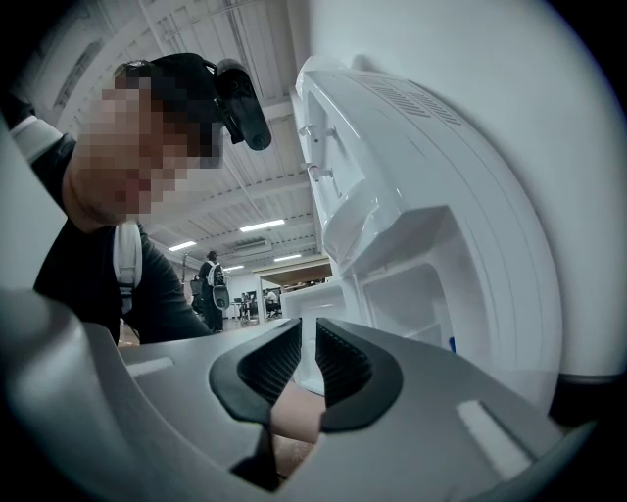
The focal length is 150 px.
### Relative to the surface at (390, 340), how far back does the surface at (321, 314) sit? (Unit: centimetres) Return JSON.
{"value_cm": 37.8}

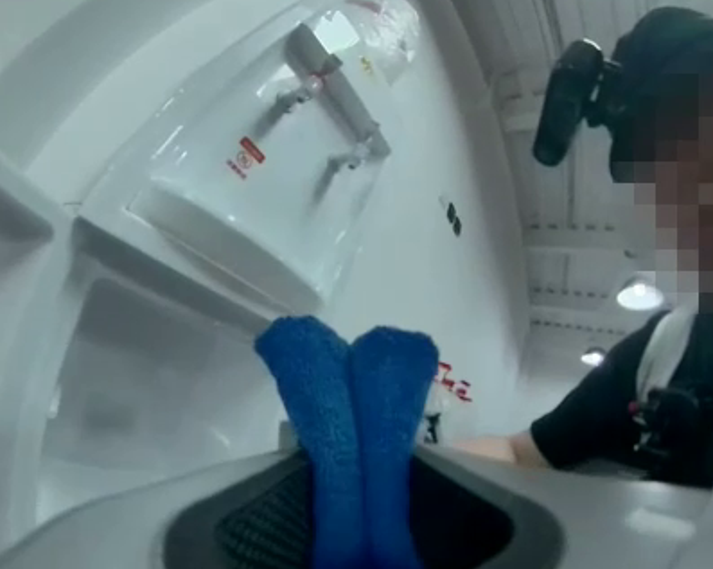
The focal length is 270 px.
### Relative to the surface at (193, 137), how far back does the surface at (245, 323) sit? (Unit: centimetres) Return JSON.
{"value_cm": 7.3}

